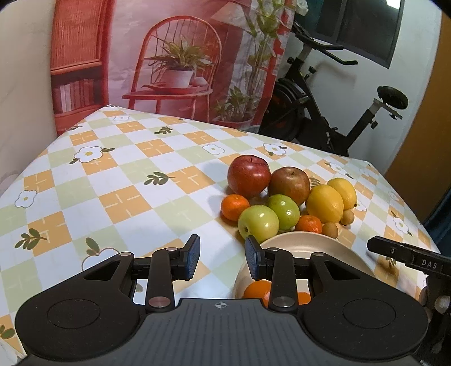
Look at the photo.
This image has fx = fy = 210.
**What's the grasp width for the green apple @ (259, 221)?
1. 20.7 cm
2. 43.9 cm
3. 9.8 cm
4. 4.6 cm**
4. 4.6 cm

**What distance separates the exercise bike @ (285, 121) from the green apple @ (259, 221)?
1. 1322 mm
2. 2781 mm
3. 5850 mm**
1. 1322 mm

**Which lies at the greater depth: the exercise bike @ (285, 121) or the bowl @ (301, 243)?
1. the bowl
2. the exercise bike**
2. the exercise bike

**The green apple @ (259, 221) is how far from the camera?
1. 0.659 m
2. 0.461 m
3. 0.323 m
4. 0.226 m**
4. 0.226 m

